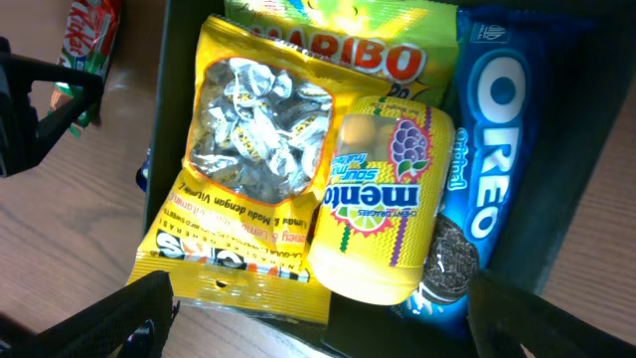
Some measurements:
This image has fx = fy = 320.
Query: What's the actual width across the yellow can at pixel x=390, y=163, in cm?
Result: 5.1 centimetres
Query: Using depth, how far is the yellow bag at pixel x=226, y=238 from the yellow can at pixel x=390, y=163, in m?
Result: 0.091 metres
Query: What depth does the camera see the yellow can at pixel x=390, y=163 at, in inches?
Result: 5.5 inches
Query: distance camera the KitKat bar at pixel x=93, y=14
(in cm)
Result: 25.1 centimetres
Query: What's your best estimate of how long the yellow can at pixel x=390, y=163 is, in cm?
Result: 9.1 centimetres
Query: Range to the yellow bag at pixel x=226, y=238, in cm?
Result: 16.6 centimetres
